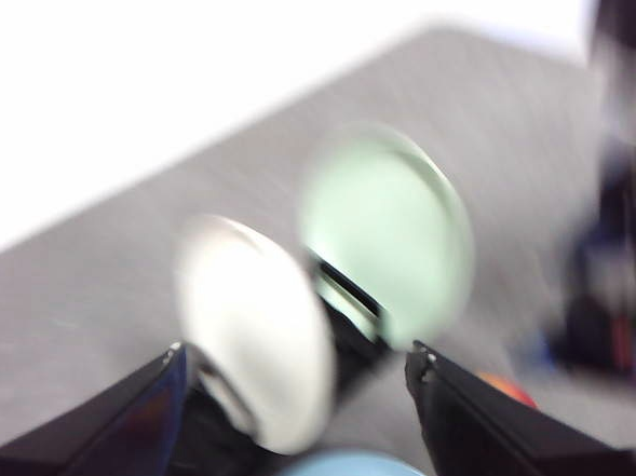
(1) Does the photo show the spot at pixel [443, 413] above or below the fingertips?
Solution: In the photo, the spot at pixel [443, 413] is below the fingertips.
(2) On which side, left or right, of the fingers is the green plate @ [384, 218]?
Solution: For the green plate @ [384, 218], it's right.
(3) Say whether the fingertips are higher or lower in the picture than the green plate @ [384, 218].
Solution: The fingertips are lower in the picture.
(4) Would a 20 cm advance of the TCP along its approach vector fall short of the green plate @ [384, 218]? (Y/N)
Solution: Y
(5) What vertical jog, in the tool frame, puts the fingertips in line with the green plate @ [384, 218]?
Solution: It's 6.0 cm down.
